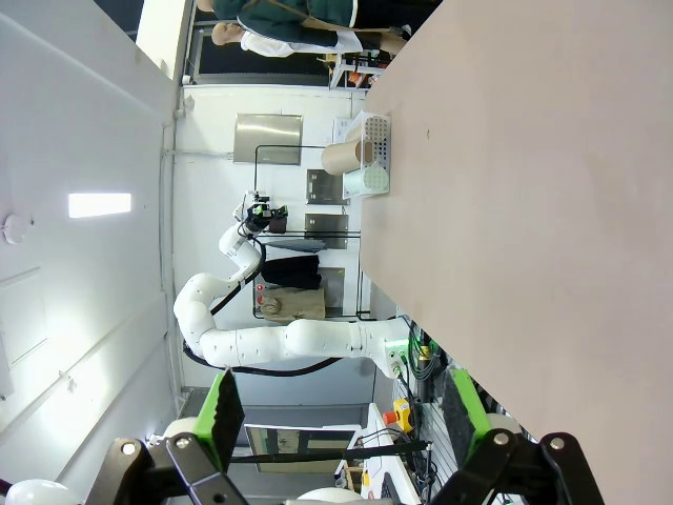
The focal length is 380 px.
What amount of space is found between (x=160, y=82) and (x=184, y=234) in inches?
67.17

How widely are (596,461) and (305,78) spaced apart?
446.9cm

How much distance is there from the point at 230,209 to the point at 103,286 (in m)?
1.918

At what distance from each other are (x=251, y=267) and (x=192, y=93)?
3357 mm

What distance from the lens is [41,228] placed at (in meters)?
1.622

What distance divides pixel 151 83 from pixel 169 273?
2067 millimetres

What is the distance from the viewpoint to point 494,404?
66.3 cm

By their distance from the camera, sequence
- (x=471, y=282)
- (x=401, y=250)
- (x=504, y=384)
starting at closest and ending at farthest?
(x=504, y=384) → (x=471, y=282) → (x=401, y=250)

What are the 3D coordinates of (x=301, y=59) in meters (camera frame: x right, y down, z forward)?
(-0.437, -2.384, 3.985)

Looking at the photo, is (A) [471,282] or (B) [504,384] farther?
(A) [471,282]

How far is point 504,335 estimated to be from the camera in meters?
0.418

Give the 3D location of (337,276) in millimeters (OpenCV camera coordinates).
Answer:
(-24, 121, 4459)

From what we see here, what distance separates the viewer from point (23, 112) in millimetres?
1292

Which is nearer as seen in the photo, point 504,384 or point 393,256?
point 504,384

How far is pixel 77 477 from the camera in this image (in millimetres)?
1770

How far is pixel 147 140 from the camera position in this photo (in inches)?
123.23

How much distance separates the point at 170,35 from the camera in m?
3.326

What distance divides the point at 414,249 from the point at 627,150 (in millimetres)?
524

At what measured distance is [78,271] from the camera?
6.790 feet

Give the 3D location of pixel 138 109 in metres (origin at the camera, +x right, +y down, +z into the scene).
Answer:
(-1.711, -1.328, 2.773)

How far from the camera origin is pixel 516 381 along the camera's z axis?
1.264 feet

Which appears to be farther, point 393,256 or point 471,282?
point 393,256

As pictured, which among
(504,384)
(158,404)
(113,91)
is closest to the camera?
(504,384)
